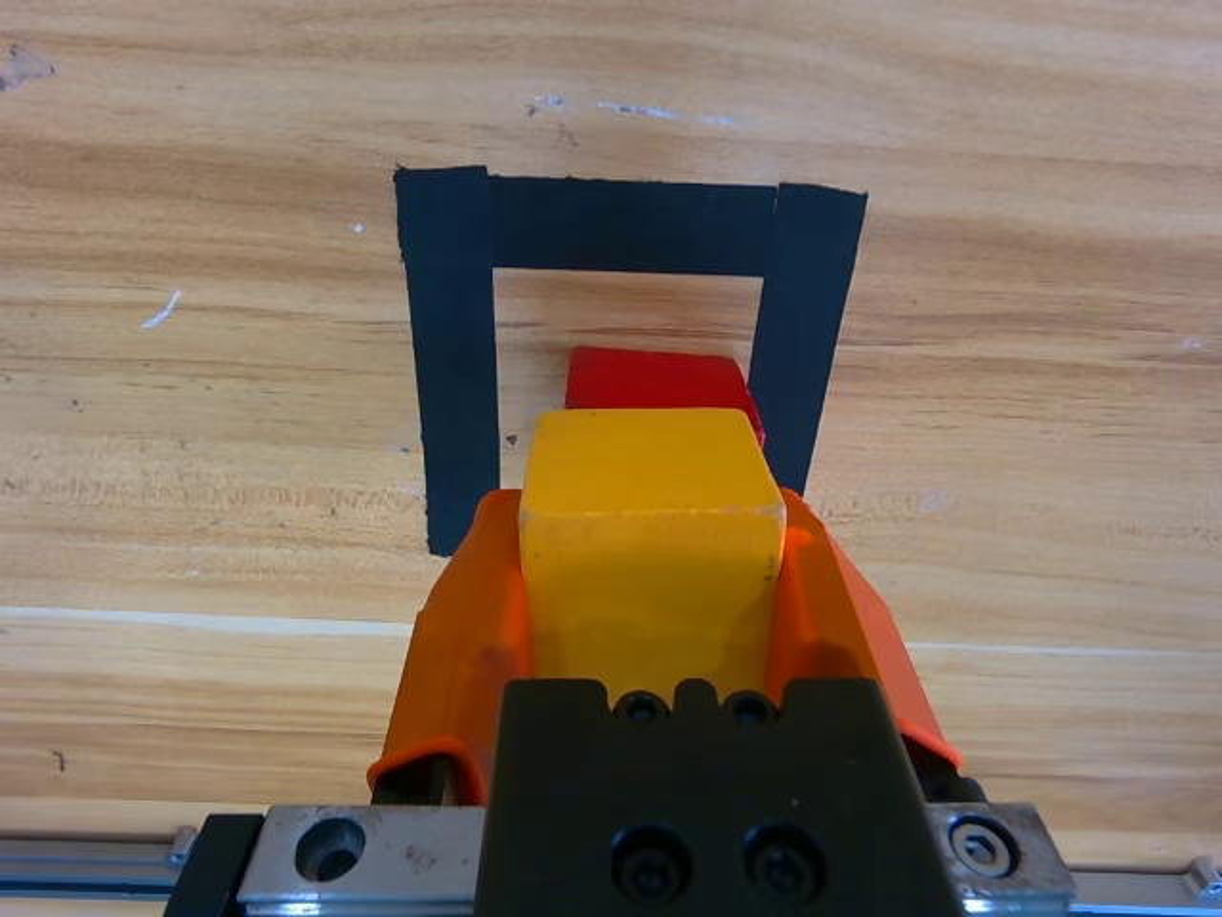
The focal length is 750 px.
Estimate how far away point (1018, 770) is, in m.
0.262
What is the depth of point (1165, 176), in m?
0.160
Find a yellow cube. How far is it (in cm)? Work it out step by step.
Position in the image: (652, 524)
Edges: (522, 555), (779, 555)
Size in the image = 779 − 522 = 257 px
Physical size ≈ 4.1 cm
Distance from the camera = focal length × physical size ÷ size in the image = 750 × 4.1 ÷ 257 = 12.0 cm
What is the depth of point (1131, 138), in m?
0.156
